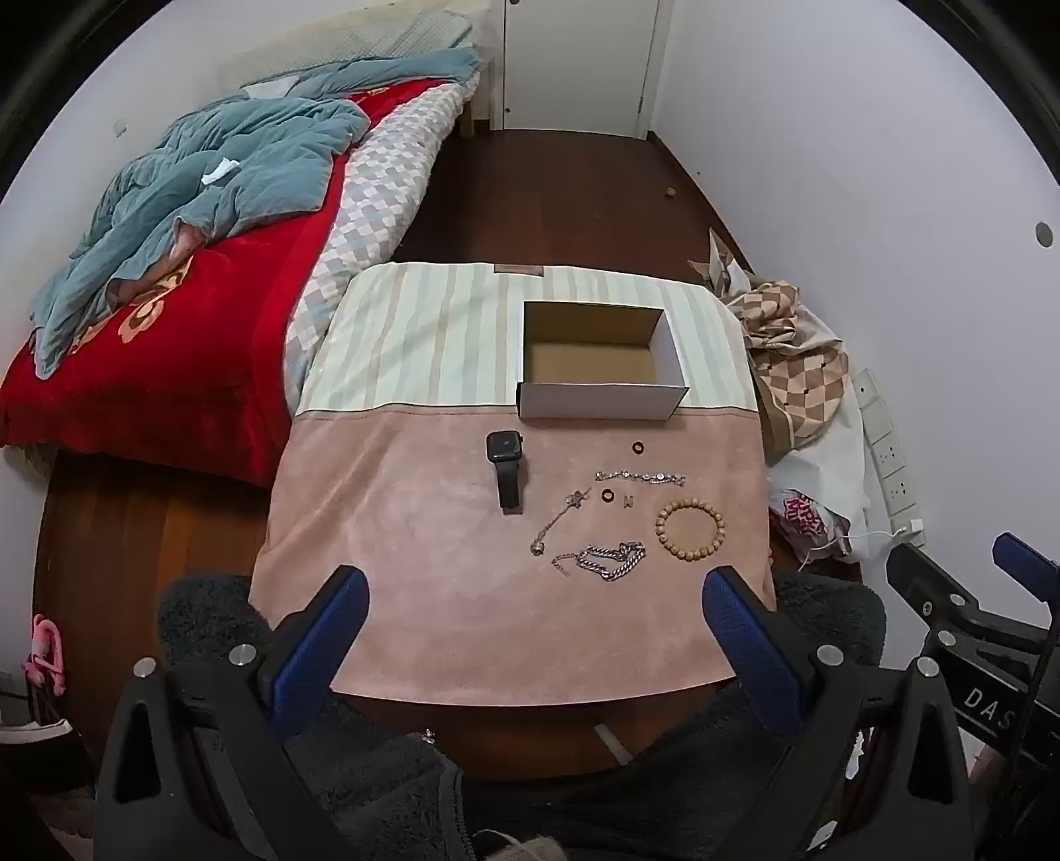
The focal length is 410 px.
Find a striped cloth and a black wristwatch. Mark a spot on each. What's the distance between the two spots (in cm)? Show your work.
Striped cloth: pixel (417, 333), depth ≈ 50.0 cm
Black wristwatch: pixel (502, 444), depth ≈ 39.1 cm
Difference in the image plane ≈ 18.9 cm
Depth difference = 50.0 − 39.1 = 10.9 cm
Distance = √(difference in the image plane² + depth difference²) = √(18.9² + 10.9²) = 21.8 cm
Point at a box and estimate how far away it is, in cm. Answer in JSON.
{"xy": [590, 359], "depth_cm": 49.6}
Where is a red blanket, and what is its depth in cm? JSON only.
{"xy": [207, 363], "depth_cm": 43.5}
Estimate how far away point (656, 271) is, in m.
1.27
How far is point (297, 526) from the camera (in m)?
0.38
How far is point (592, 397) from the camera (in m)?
0.42
